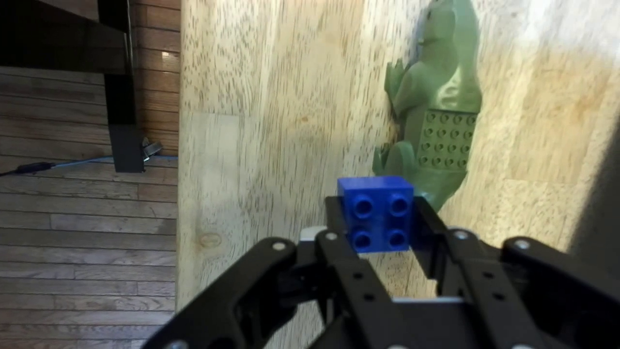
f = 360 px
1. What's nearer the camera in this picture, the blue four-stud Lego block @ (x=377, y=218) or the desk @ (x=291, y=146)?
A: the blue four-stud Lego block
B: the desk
A: the blue four-stud Lego block
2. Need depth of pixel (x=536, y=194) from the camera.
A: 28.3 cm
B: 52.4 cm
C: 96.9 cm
A: 28.3 cm
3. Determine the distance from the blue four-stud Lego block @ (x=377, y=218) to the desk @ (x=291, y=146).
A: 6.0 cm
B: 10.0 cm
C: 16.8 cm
B: 10.0 cm
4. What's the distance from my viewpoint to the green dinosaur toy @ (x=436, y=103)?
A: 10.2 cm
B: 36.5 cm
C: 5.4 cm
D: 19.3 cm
D: 19.3 cm
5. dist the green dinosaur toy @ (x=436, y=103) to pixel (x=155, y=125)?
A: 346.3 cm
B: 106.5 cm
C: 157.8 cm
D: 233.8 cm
B: 106.5 cm
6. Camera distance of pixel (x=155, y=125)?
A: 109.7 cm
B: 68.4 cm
A: 109.7 cm
